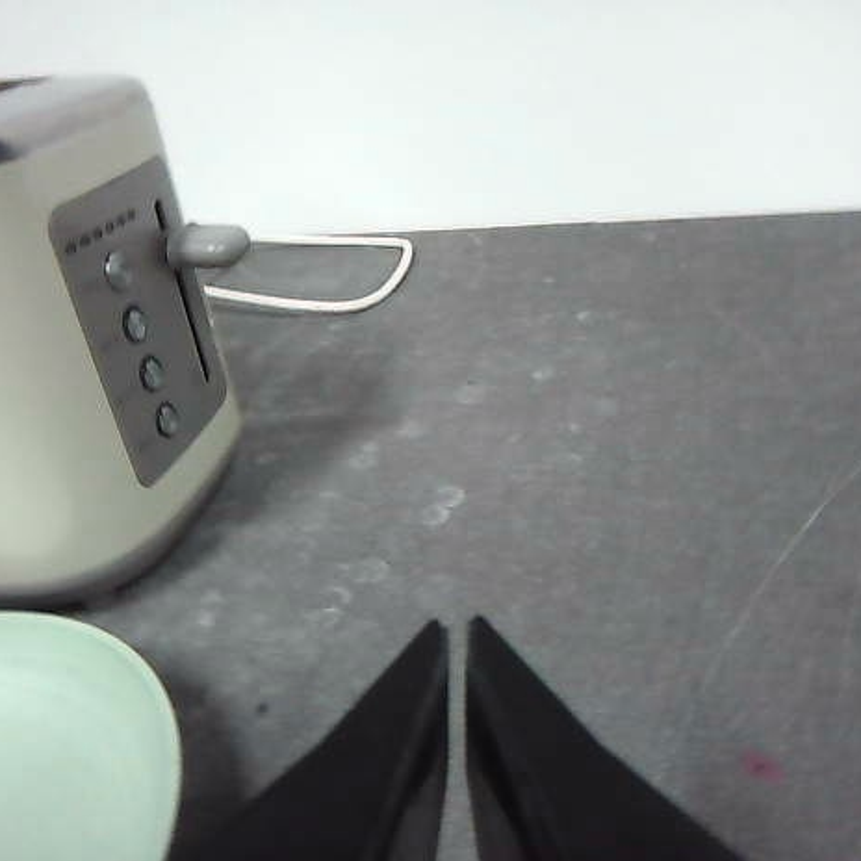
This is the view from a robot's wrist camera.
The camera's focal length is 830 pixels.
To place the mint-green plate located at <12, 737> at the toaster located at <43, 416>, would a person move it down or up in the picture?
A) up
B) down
A
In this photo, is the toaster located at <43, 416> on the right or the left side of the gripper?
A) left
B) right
A
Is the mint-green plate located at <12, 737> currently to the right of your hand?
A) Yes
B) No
B
